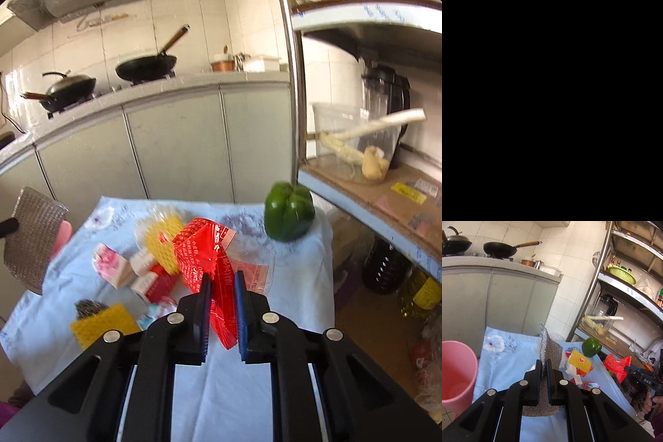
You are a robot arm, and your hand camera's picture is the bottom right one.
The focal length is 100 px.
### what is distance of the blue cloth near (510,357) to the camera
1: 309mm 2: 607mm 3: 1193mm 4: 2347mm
1

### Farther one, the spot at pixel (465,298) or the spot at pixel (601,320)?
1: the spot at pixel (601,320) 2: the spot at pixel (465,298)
1

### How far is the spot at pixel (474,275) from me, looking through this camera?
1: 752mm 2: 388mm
2

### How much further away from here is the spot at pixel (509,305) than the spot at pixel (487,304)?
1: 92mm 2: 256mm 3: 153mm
3

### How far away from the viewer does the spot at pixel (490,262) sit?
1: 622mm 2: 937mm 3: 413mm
3

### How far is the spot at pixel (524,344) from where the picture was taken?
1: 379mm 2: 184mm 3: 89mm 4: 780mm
1

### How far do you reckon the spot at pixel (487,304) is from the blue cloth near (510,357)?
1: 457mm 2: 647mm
1

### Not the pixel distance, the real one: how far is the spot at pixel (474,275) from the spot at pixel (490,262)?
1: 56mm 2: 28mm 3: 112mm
3

